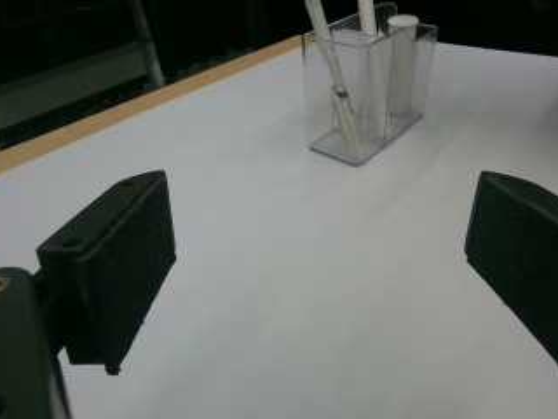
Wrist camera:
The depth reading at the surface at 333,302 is 22 cm.
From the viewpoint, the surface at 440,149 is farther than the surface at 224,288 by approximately 10 cm.
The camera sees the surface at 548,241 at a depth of 8 cm.
